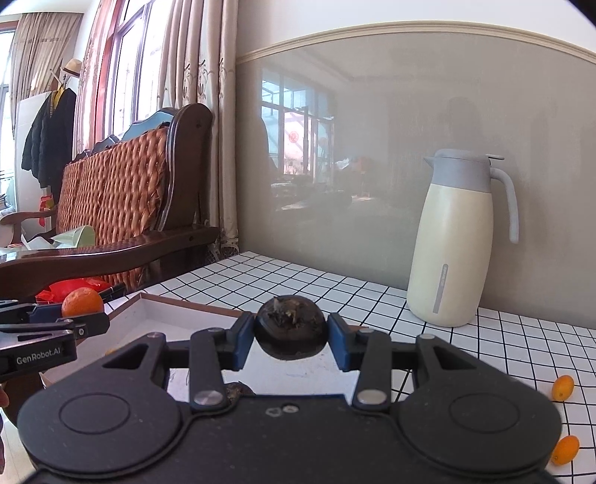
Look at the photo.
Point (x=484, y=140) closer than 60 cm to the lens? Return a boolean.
True
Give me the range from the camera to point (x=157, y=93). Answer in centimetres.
74.9 cm.
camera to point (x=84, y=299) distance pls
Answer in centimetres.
18.3 cm.
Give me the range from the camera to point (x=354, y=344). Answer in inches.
3.8 in.
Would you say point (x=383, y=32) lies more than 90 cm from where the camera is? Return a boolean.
False
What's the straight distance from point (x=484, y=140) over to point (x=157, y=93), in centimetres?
94.3 cm.
